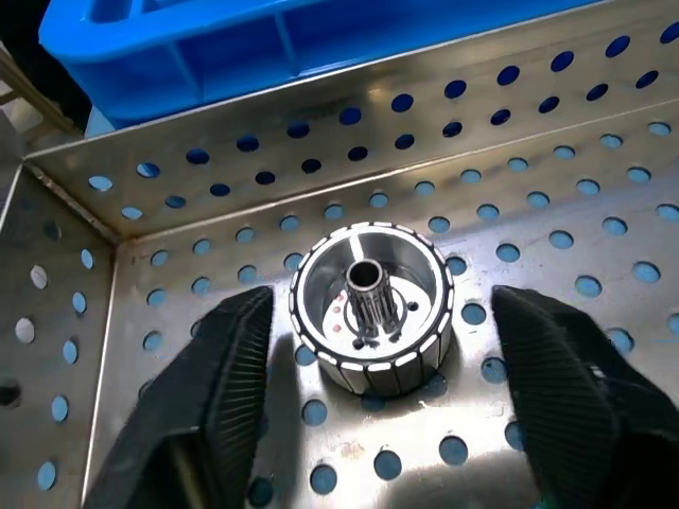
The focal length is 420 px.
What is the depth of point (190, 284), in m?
0.126
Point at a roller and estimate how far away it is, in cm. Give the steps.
Position in the image: (370, 308)
Edges: (371, 223), (371, 393)
Size in the image = 393 - 223 = 170 px
Actual size ≈ 3.8 cm
Depth = focal length × actual size / size in the image = 420 × 3.8 / 170 = 9.4 cm
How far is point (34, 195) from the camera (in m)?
0.111
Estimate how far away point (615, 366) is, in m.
0.066
